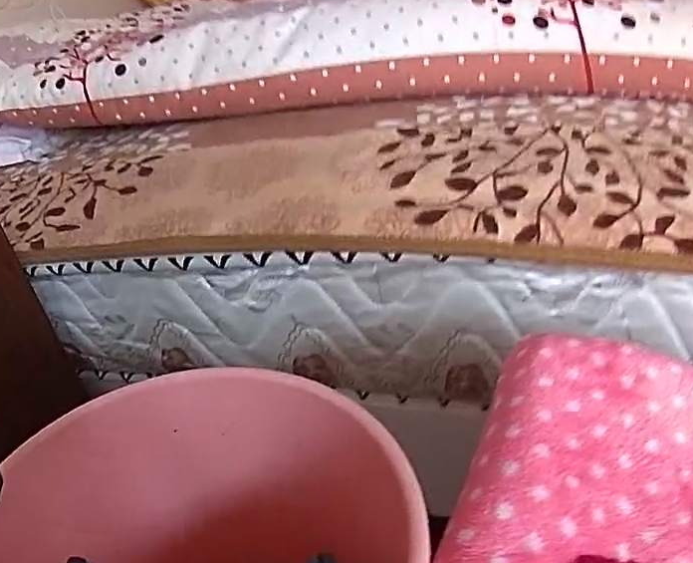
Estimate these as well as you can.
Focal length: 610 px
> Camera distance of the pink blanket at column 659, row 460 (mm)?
Looks like 245 mm.
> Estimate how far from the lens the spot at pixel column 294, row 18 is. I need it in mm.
Somewhere near 705 mm.
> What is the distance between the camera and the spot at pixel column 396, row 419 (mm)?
The depth is 598 mm.
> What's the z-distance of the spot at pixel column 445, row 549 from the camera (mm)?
The camera is 227 mm from the spot at pixel column 445, row 549.
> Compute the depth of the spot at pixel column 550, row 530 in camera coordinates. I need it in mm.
222 mm, roughly.
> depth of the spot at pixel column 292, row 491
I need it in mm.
Roughly 316 mm.
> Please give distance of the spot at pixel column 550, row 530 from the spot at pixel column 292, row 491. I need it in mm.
Somewhere around 148 mm.
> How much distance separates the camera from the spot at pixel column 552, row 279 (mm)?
Its depth is about 492 mm.
